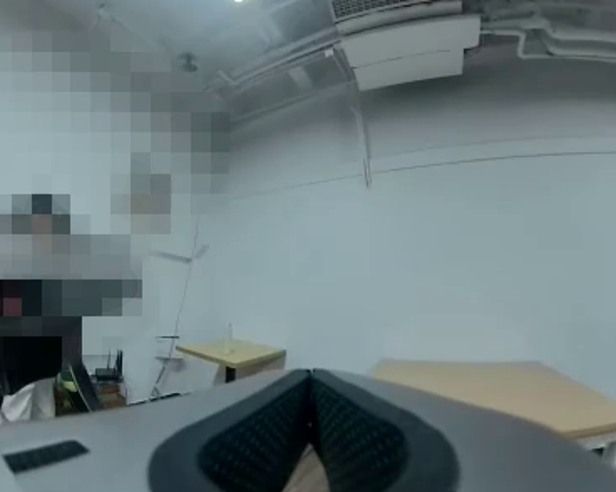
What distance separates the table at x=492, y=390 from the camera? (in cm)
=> 78 cm.
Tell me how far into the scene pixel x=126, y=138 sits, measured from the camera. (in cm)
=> 165 cm.
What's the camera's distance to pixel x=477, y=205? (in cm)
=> 134 cm.
